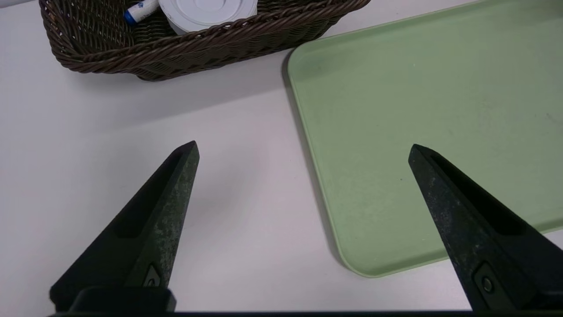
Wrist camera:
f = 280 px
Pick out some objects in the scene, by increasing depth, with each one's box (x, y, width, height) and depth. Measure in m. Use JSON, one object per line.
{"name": "brown wicker basket", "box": [39, 0, 331, 81], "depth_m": 0.271}
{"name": "green tray", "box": [288, 0, 275, 277], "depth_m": 0.327}

